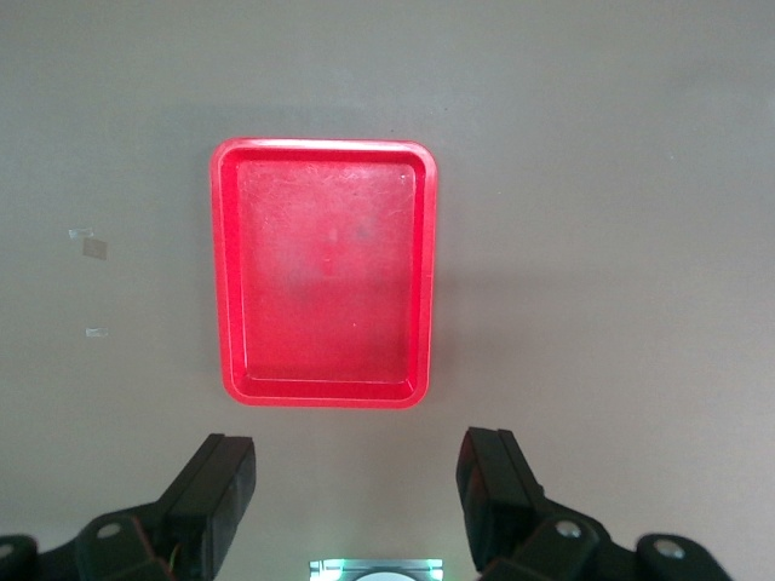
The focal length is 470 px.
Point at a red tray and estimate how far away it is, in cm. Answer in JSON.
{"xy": [323, 224], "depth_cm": 58.2}
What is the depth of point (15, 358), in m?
0.627
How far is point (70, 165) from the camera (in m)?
0.570
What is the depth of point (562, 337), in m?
0.614
